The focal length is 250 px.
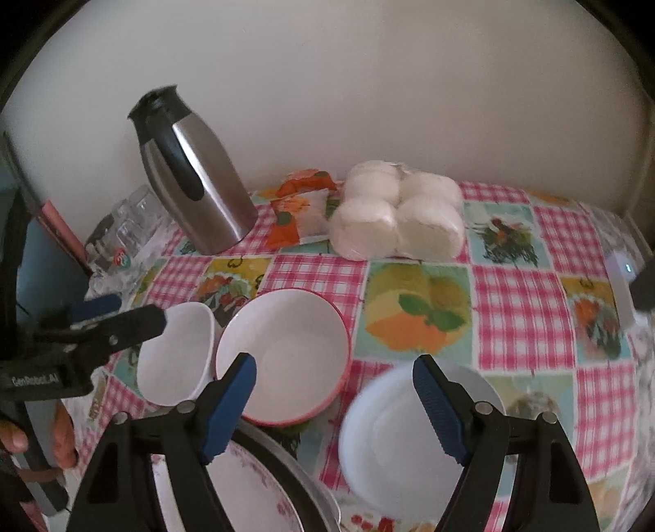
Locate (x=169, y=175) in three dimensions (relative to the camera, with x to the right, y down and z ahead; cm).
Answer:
(-22.3, -15.4, 26.5)

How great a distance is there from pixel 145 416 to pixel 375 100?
557 mm

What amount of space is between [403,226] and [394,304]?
7.9 centimetres

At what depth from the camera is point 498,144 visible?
0.294m

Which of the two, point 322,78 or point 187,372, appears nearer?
point 187,372

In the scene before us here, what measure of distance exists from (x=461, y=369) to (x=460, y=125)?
36.1 cm

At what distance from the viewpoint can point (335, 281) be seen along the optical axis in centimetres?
28.3

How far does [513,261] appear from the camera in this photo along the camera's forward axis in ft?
0.801

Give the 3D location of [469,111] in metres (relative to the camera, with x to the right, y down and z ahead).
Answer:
(0.210, -0.270, 0.271)

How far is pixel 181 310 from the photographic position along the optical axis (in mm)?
236

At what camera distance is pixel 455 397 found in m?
0.075

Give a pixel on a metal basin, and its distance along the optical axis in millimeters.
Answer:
(303,483), 129 millimeters

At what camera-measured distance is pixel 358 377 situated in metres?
0.218

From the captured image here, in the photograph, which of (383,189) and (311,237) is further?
(311,237)

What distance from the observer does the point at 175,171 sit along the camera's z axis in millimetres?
219

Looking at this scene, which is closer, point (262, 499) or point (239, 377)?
point (239, 377)

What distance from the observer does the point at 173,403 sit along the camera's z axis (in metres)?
0.171

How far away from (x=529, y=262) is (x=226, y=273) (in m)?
0.406

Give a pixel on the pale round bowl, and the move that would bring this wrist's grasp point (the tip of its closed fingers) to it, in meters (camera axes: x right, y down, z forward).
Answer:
[409, 442], offset (0.056, 0.078, 0.025)
